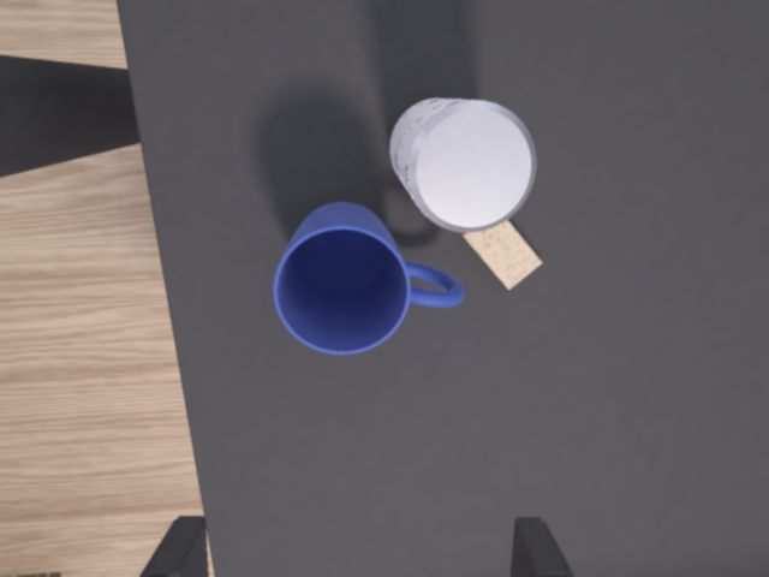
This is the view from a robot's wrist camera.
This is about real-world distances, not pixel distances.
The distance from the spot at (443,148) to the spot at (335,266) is 16 cm.
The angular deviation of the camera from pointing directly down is 20°.
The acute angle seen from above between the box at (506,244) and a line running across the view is 49°.
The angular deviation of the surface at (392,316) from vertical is 1°.
